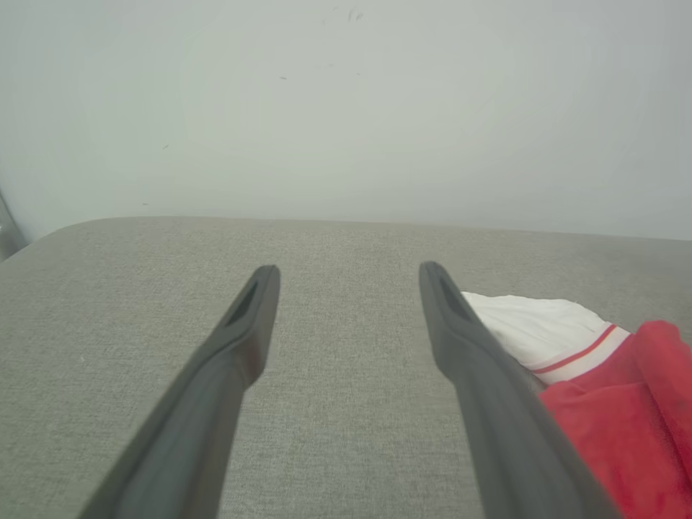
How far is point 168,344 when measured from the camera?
11.17 inches

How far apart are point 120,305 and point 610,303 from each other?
0.466m

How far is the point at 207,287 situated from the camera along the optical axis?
1.127 ft

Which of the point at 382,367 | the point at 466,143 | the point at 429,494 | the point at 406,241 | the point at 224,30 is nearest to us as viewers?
the point at 429,494

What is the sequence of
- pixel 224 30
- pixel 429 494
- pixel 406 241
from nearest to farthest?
pixel 429 494
pixel 406 241
pixel 224 30

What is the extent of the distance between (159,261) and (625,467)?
0.426 meters

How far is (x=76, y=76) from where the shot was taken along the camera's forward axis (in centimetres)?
55.9

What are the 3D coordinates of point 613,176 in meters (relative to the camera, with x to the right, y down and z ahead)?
(0.498, -0.155, 0.616)

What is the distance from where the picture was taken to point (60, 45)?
0.534 m

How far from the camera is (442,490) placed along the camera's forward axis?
0.656 feet

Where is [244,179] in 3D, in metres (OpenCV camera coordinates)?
(-0.184, -0.145, 0.645)

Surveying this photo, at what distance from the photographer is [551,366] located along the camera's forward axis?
244 mm

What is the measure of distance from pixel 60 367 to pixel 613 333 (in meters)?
0.427

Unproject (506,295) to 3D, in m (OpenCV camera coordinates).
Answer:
(0.158, 0.035, 0.340)

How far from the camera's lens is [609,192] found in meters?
0.633

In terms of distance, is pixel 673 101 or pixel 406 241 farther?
pixel 673 101

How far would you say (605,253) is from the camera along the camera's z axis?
1.407 ft

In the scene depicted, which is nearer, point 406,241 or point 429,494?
point 429,494

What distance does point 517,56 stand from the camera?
1.704ft

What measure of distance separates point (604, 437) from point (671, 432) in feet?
0.114

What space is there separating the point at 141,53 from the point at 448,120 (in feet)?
1.628

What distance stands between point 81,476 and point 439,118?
1.971 ft

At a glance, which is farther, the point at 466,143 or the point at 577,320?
the point at 466,143
